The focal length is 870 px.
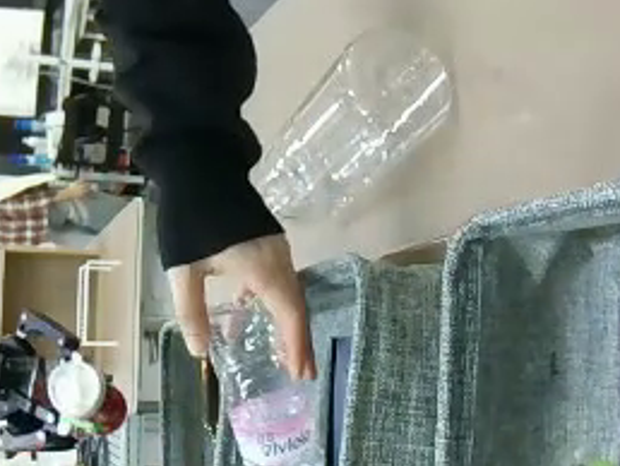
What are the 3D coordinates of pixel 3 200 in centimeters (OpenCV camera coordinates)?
(-178.9, -19.7, 489.1)

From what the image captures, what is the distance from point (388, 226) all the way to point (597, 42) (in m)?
0.261

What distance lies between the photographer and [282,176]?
88.7 cm

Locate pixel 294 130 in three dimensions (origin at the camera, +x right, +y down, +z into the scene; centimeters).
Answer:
(-1.5, -10.0, 85.2)

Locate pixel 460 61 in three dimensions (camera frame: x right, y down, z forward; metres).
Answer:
(0.101, -0.116, 0.576)

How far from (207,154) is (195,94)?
0.131 feet

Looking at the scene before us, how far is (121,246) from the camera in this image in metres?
2.457

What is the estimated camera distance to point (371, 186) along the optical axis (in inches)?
27.38

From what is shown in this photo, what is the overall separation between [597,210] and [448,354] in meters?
0.107

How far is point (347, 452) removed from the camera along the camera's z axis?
0.452 m

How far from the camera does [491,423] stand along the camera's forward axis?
0.406 m

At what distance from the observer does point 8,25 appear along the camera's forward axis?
520.9cm

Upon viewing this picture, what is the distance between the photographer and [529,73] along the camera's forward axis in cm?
49.9

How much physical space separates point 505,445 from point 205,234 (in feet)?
0.766

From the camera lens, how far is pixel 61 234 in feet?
16.327

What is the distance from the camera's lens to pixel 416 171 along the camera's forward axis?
24.73 inches
